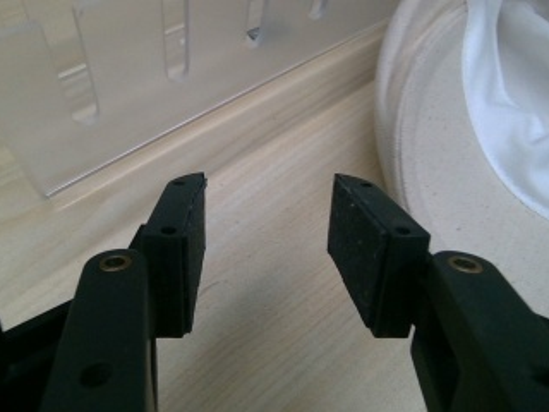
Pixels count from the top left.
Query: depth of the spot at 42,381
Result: Around 61 mm.
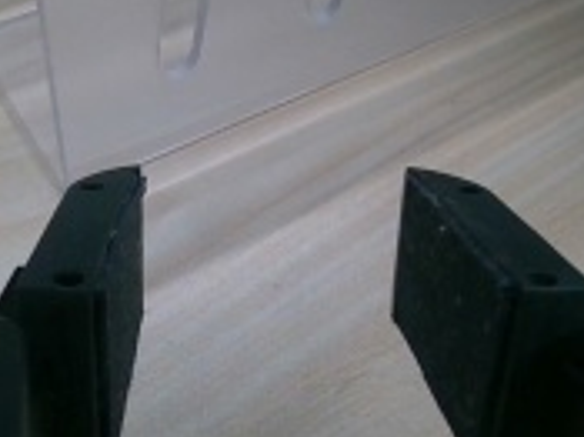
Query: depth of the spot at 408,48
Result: Around 209 mm.
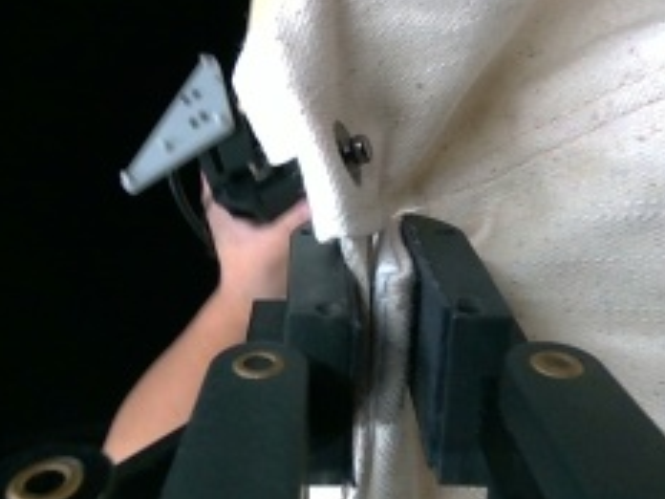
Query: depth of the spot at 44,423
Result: Around 1255 mm.
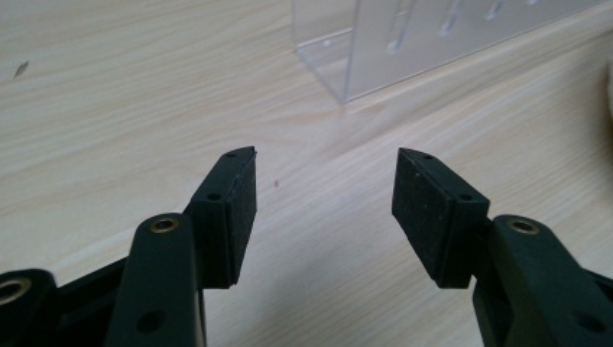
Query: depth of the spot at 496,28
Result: Around 209 mm.
